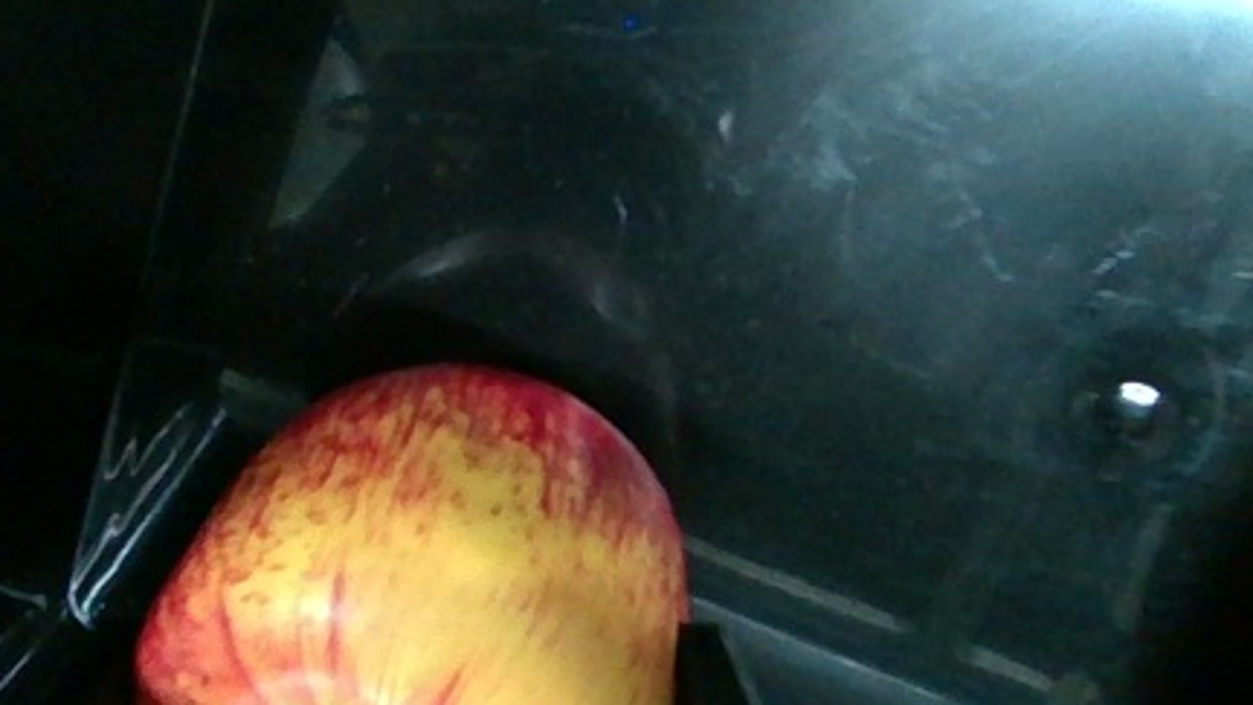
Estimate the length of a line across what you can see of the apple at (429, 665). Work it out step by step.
Physical span: about 6.5 cm
Opposite edges: (134, 665), (674, 665)
Span in the image = 674 - 134 = 540 px
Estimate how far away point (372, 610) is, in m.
0.12
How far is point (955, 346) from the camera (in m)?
0.17
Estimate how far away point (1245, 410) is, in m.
0.16
